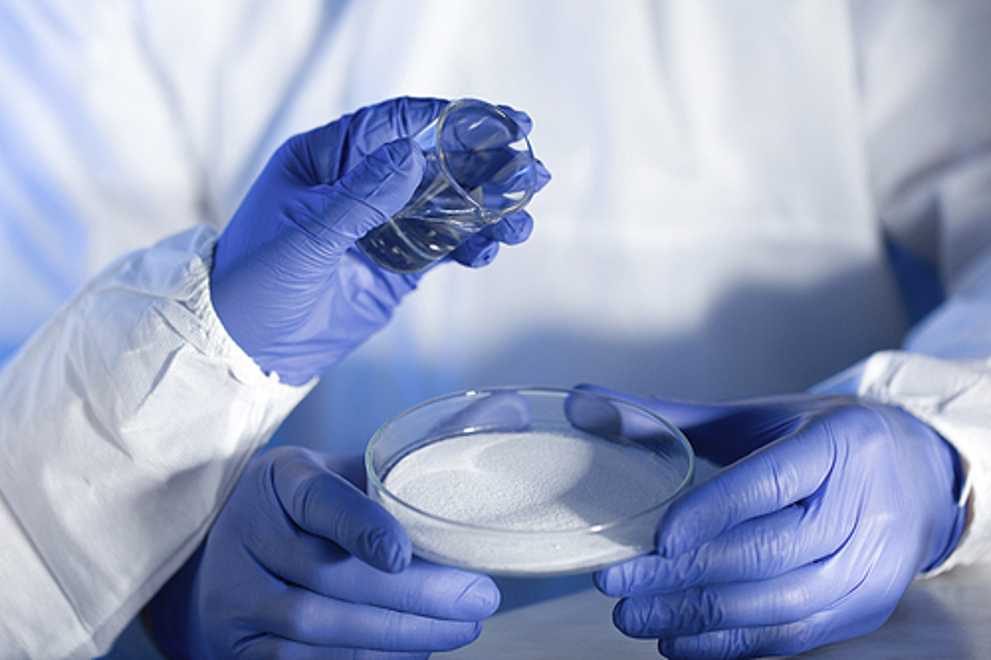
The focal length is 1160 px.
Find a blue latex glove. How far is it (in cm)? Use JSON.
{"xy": [791, 526], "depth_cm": 41.6}
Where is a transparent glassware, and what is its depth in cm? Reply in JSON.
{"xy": [528, 480], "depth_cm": 38.9}
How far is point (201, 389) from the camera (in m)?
0.47
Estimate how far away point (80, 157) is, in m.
0.56
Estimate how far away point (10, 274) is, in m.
0.56
